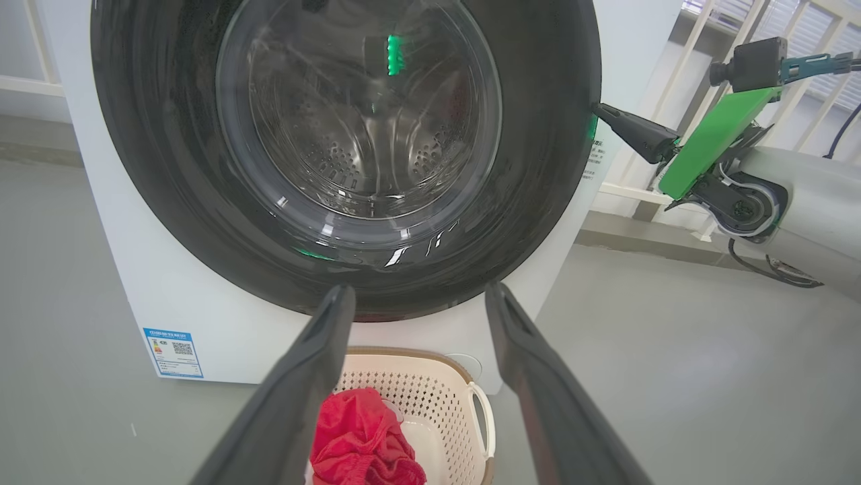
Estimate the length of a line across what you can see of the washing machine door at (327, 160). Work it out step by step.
True size ≈ 44.4 cm
Endpoints: (122, 160), (586, 160)
Apparent size = 586 - 122 = 464 px
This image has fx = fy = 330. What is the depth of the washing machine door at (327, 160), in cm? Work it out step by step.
Depth = focal length × true size / apparent size = 330 × 44.4 / 464 = 31.6 cm
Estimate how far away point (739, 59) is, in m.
0.198
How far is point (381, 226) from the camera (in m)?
0.426
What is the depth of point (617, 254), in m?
1.278
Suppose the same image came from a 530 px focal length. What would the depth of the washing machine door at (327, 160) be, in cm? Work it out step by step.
Depth = focal length × true size / apparent size = 530 × 44.4 / 464 = 50.7 cm
